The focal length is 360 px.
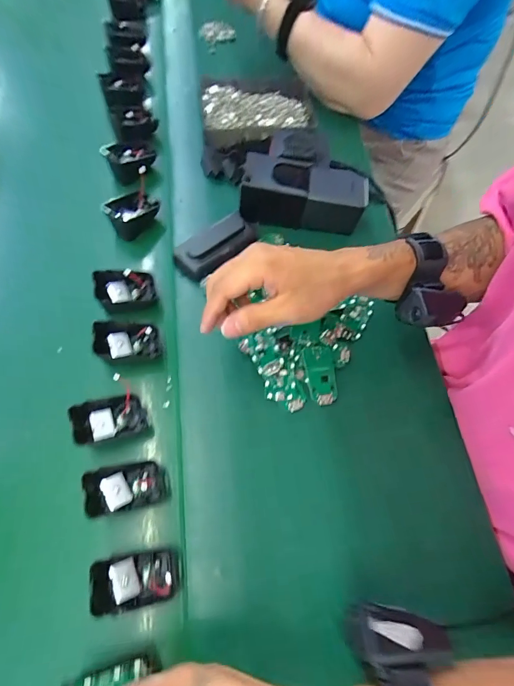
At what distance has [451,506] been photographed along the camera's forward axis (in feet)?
1.234

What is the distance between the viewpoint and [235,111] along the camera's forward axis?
0.568m

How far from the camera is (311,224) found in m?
0.493

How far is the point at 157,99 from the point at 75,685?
0.810 meters

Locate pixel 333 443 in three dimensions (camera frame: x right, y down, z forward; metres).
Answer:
(0.089, 0.124, 0.424)

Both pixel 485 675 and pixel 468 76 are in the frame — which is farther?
pixel 468 76

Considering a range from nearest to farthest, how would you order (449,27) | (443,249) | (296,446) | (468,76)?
(443,249) → (296,446) → (449,27) → (468,76)

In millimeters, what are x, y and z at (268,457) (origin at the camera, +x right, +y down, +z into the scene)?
(12, 142, 423)

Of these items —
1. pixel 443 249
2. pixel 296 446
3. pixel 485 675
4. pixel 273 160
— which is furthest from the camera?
pixel 273 160

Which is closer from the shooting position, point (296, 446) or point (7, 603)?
point (296, 446)

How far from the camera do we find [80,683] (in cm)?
24.9

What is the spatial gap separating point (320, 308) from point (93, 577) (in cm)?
29.2

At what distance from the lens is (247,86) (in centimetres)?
57.9

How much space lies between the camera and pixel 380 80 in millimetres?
588

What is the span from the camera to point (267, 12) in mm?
597

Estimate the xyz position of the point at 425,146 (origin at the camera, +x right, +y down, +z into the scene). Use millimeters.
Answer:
(320, -369, 753)

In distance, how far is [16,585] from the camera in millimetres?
511

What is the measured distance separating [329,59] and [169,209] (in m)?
0.337

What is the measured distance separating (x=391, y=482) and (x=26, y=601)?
590 mm

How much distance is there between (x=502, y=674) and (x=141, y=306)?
0.445m

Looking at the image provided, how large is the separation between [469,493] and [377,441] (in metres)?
0.102

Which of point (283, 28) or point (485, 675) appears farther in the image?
point (283, 28)

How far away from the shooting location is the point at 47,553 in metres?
0.562
